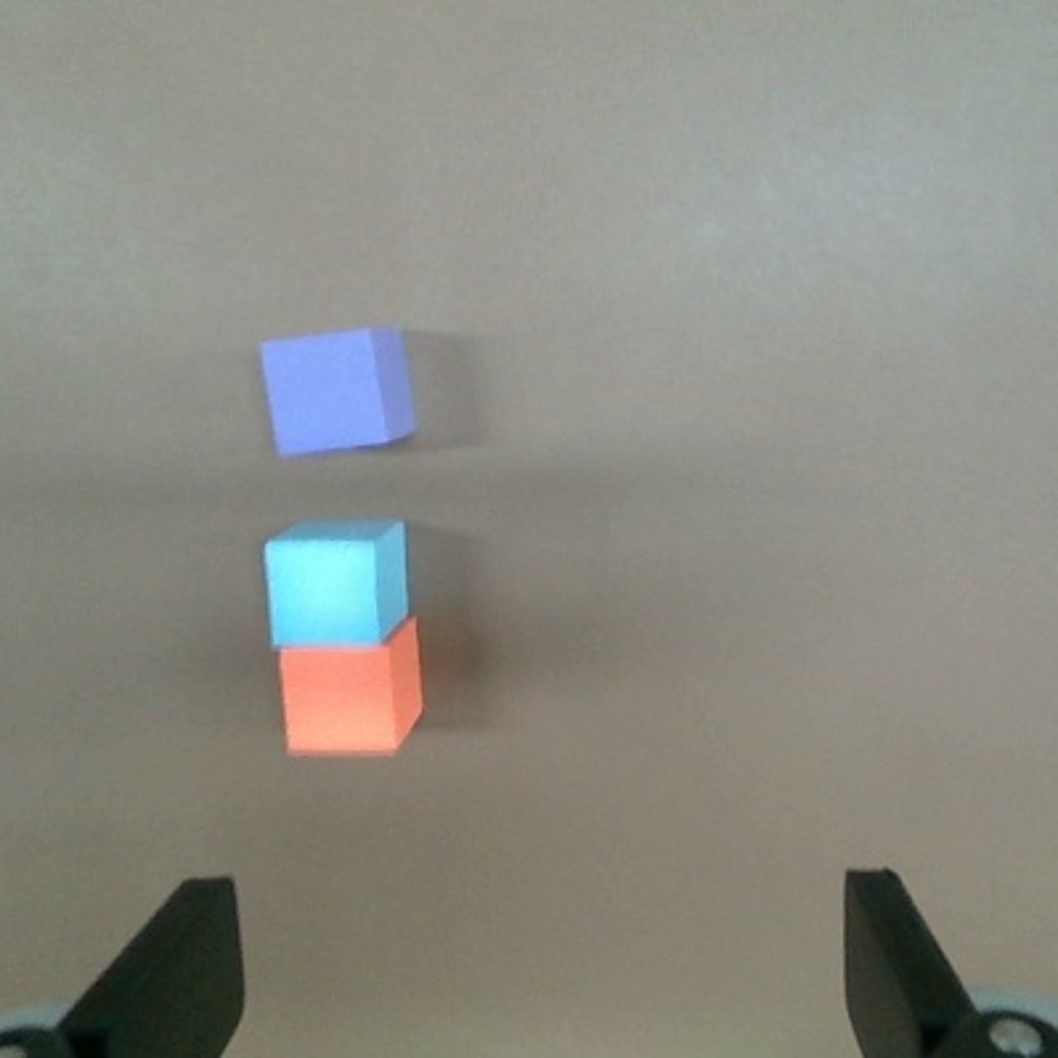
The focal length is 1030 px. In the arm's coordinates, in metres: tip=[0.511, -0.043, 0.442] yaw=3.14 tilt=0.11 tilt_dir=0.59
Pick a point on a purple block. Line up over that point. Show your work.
Purple block: at (335, 385)
Where the gripper would land: (653, 485)
Gap right in the picture ≈ -0.162 m
Gap up in the picture ≈ 0.063 m
Picture right, in the arm's axes = (cos(yaw), sin(yaw)) = (cos(3.14), sin(3.14)) = (-1.000, 0.002)
Picture up, in the arm's axes = (-sin(yaw), cos(yaw)) = (-0.002, -1.000)
Move = gap right × picture right + gap up × picture up = -0.162 × (-1.000, 0.002) + 0.063 × (-0.002, -1.000) = (0.162, -0.063) m
Goal = tip + move = (0.511, -0.043) + (0.162, -0.063) = (0.673, -0.106) m
Distance to move = √(0.162² + (-0.063)²) = 0.174 m
Lined up to begin with (within 0.02 m)? 0.174 ≥ 0.02, so no
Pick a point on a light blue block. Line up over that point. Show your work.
Light blue block: at (335, 571)
Where the gripper would land: (653, 485)
Gap right in the picture ≈ -0.169 m
Gap up in the picture ≈ -0.037 m
Picture right, in the arm's axes = (cos(yaw), sin(yaw)) = (cos(3.14), sin(3.14)) = (-1.000, 0.002)
Picture up, in the arm's axes = (-sin(yaw), cos(yaw)) = (-0.002, -1.000)
Move = gap right × picture right + gap up × picture up = -0.169 × (-1.000, 0.002) + (-0.037) × (-0.002, -1.000) = (0.169, 0.037) m
Goal = tip + move = (0.511, -0.043) + (0.169, 0.037) = (0.680, -0.006) m
Distance to move = √(0.169² + 0.037²) = 0.173 m
Lined up to begin with (within 0.02 m)? 0.173 ≥ 0.02, so no
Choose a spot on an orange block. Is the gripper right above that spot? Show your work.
Orange block: at (353, 698)
Where the gripper would land: (653, 485)
Gap right in the picture ≈ -0.164 m
Gap up in the picture ≈ -0.110 m
Picture right, in the arm's axes = (cos(yaw), sin(yaw)) = (cos(3.14), sin(3.14)) = (-1.000, 0.002)
Picture up, in the arm's axes = (-sin(yaw), cos(yaw)) = (-0.002, -1.000)
Move = gap right × picture right + gap up × picture up = -0.164 × (-1.000, 0.002) + (-0.110) × (-0.002, -1.000) = (0.164, 0.110) m
Goal = tip + move = (0.511, -0.043) + (0.164, 0.110) = (0.675, 0.067) m
Distance to move = √(0.164² + 0.110²) = 0.197 m
Lined up (within 0.02 m)? 0.197 ≥ 0.02, so no
